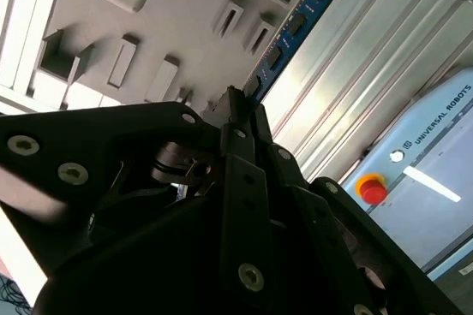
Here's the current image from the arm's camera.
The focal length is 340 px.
Operator: I'm about to grab the red button located at (x=374, y=191). How wide is it? No need to be exact.
Robot: 1 inch.
Operator: Tell me the distance between the camera and the red button located at (x=374, y=191).
[A] 16 inches [B] 8 inches [C] 11 inches
Robot: A
